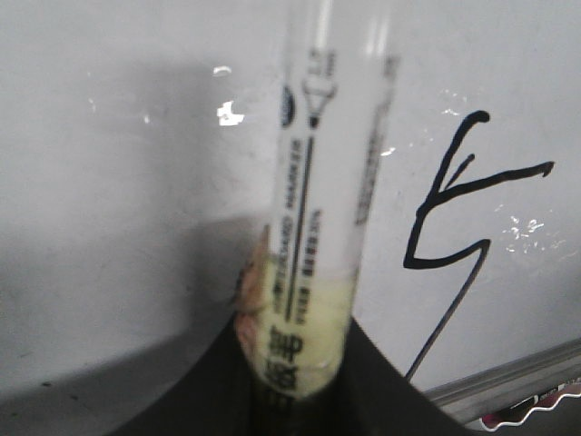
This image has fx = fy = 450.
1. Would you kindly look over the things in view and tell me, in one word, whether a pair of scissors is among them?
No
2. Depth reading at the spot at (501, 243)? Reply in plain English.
Looking through the camera, the spot at (501, 243) is about 16.3 cm away.
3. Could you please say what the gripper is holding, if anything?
A whiteboard marker
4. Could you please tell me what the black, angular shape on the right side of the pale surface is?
It is a set of hand-drawn black lines on the surface.
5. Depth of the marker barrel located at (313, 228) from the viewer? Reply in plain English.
Judging by eye, the marker barrel located at (313, 228) is 6.7 cm from the camera.
